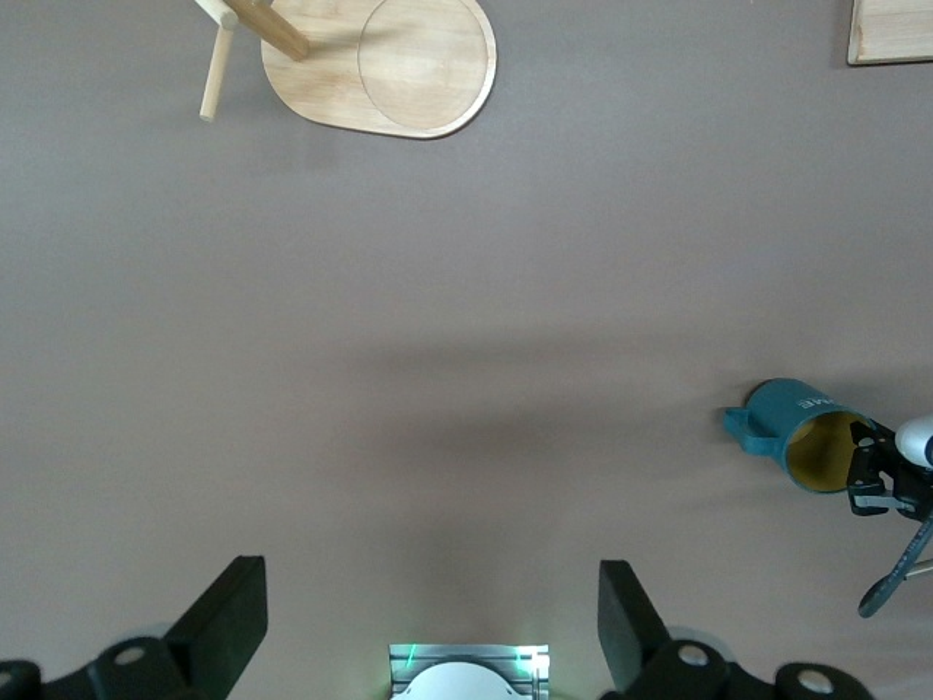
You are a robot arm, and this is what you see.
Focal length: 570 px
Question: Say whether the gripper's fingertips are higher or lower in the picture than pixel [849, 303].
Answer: Lower.

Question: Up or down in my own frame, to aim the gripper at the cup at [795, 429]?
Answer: down

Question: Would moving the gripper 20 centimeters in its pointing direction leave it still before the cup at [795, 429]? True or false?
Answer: True.

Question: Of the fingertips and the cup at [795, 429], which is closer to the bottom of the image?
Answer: The fingertips.

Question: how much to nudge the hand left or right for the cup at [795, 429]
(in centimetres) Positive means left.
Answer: -29.0

